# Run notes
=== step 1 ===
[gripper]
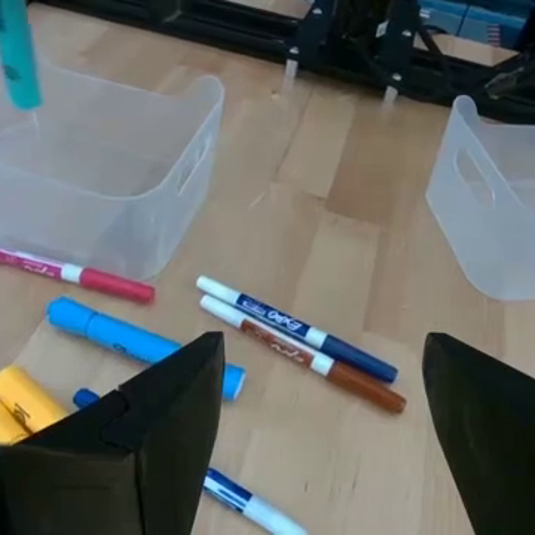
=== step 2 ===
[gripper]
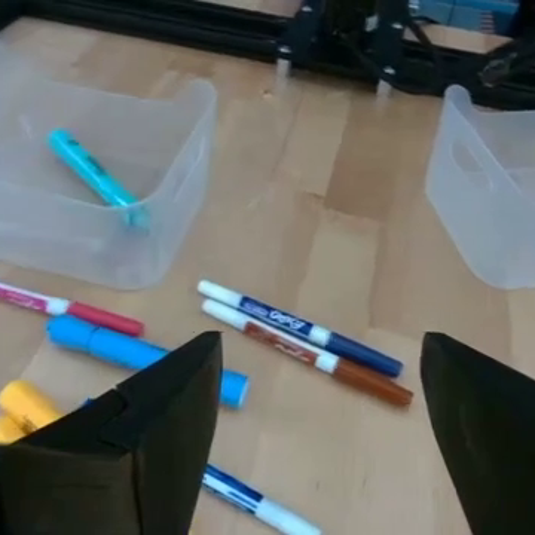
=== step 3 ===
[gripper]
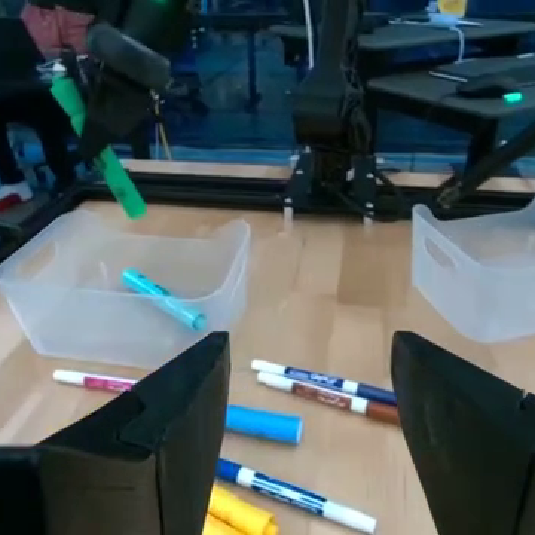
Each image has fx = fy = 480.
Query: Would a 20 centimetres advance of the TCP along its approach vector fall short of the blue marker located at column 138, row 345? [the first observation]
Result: no
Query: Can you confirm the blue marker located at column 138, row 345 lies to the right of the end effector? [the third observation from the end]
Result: no
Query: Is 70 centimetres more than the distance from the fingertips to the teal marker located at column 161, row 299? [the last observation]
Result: yes
